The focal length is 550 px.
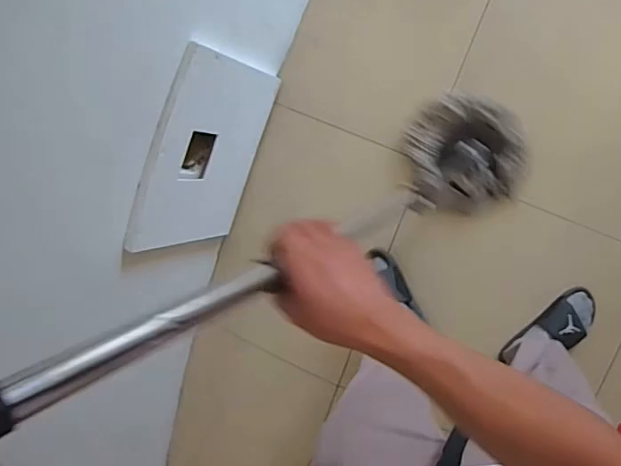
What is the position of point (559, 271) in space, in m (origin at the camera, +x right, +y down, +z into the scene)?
(0.541, 0.093, 1.122)

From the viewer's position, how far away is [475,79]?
1133mm

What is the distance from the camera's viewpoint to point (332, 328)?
441 millimetres

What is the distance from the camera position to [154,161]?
977 millimetres

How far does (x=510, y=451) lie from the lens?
14.21 inches

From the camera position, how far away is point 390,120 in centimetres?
118.9

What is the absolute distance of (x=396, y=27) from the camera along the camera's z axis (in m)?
1.182

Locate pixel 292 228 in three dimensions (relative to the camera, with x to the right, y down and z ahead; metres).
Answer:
(-0.016, -0.004, 0.503)

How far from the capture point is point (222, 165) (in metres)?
1.203

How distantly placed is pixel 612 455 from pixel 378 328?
0.655 ft

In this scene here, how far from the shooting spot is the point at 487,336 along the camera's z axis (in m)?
1.160

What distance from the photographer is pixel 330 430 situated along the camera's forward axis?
0.722 meters

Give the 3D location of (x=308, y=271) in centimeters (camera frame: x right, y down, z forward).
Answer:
(-0.2, 3.2, 46.3)
